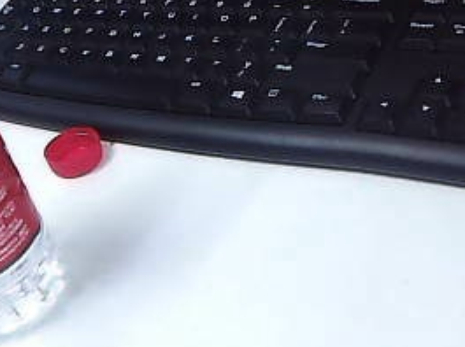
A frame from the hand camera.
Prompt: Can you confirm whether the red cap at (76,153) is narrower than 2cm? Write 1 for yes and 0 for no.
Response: 0

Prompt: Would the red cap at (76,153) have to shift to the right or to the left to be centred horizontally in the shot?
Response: right

